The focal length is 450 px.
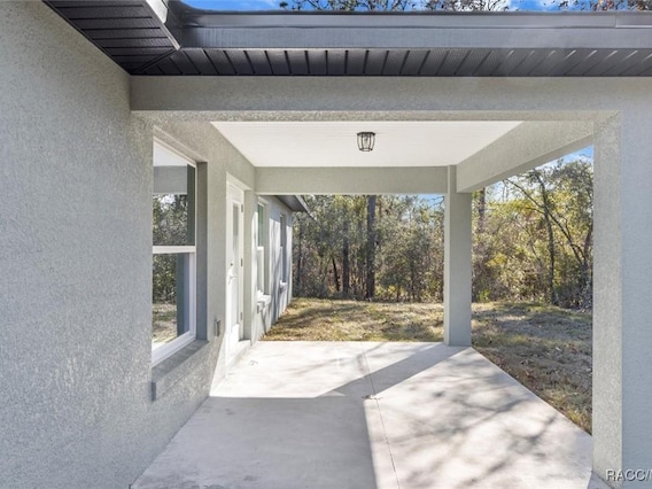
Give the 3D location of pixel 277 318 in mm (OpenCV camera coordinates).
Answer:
(-1157, 1756, 10783)

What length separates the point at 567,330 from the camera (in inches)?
370

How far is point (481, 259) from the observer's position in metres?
14.9

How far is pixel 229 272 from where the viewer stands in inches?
251

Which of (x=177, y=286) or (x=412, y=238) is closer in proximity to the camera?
(x=177, y=286)

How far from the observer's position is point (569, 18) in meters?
2.62

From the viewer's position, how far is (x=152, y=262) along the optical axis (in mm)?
3511

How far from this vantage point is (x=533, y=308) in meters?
12.4

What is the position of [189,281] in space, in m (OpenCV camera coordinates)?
(-1.37, 0.37, 4.56)

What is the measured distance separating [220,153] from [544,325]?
8114mm

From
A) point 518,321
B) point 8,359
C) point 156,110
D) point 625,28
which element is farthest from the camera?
point 518,321

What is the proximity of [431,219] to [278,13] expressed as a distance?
13.7 meters

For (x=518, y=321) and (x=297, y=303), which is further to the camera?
(x=297, y=303)

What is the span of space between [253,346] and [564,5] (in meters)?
6.14

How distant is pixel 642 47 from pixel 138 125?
321cm

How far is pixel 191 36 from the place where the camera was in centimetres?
263

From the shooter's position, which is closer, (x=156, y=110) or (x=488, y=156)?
(x=156, y=110)

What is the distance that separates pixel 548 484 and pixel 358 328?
674 cm

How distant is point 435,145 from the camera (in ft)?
18.7

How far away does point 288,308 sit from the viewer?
42.9 ft

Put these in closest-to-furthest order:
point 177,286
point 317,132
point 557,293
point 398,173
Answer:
point 177,286, point 317,132, point 398,173, point 557,293

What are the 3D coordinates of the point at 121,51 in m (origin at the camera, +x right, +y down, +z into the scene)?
(-1.21, -1.14, 2.68)

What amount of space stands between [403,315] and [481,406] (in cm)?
708
